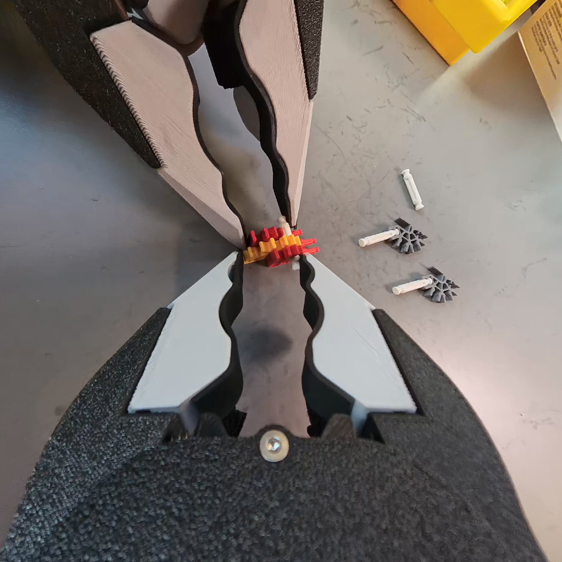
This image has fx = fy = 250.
range to the yellow bin seen at 456,16 (centimetres): 22
range to the point at 211,348 (centimetres): 8
range to the point at 391,327 (centimetres): 9
